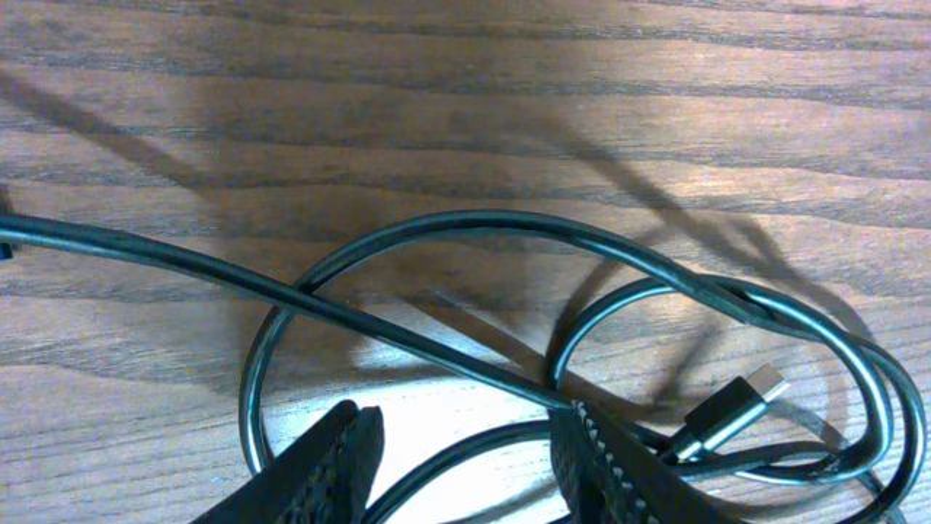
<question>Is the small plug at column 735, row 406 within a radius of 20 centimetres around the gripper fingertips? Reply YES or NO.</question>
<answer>YES.</answer>
